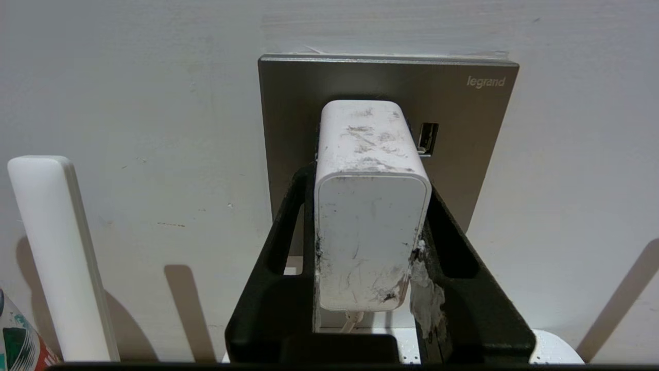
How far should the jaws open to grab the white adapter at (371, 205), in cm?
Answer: Somewhere near 3.1 cm.
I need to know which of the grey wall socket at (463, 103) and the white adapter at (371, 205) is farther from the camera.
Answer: Farther: the grey wall socket
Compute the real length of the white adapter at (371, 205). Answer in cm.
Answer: It comes to about 7.3 cm.
